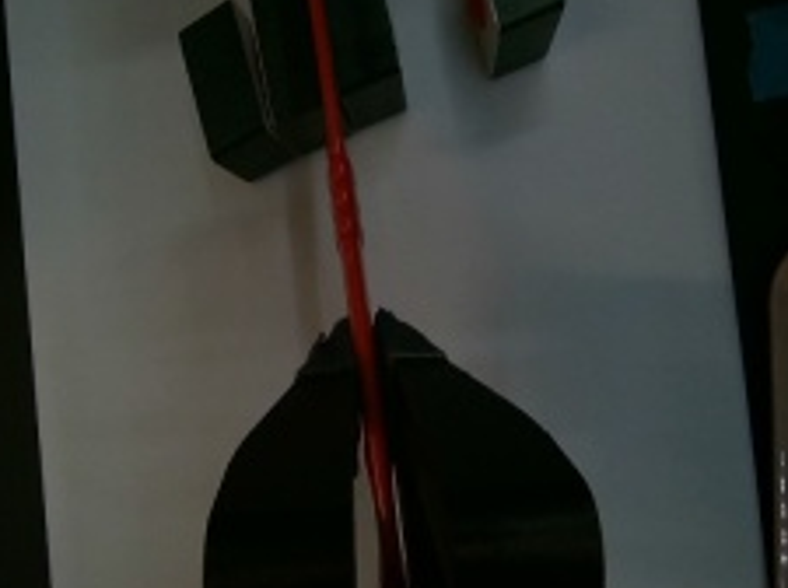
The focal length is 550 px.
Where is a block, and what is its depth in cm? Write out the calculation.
Pixel: (222, 50)
Endpoints: (198, 104), (261, 83)
Size in pixels = √((261 − 198)² + (104 − 83)²) = 66 px
Actual size ≈ 2.3 cm
Distance = focal length × actual size / size in pixels = 550 × 2.3 / 66 = 19.2 cm
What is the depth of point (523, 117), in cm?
20.7
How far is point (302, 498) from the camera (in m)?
0.077
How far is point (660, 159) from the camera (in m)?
0.199
